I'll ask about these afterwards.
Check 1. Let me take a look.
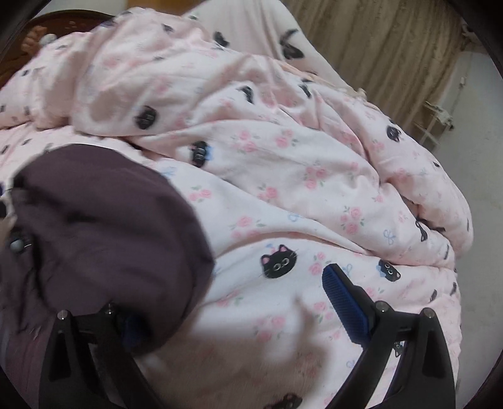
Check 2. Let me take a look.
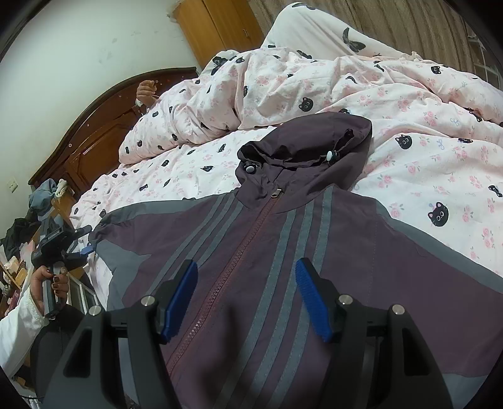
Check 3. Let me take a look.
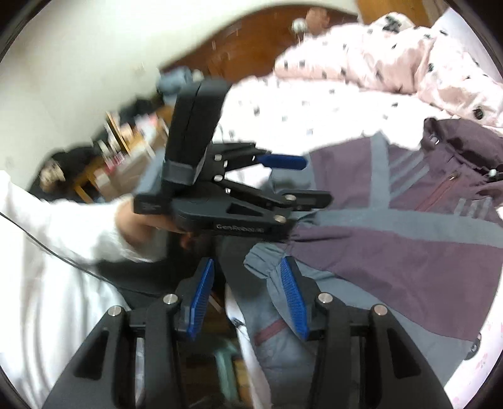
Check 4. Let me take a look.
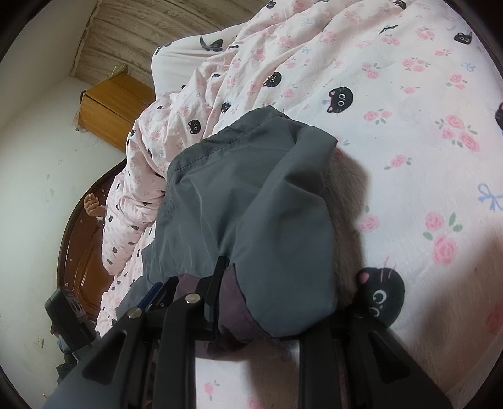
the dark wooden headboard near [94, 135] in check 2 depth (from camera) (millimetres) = 993
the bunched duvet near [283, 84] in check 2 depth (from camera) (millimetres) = 350
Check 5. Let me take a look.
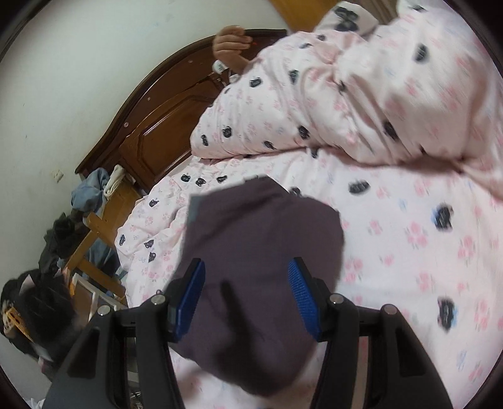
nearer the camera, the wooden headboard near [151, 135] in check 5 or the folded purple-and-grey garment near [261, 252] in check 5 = folded purple-and-grey garment
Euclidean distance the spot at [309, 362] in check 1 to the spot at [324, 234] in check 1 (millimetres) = 120
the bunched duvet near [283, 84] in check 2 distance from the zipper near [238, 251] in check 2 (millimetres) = 362
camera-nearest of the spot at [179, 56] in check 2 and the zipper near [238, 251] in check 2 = zipper near [238, 251] in check 2
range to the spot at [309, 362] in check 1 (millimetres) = 121
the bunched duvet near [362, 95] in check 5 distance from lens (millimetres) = 164
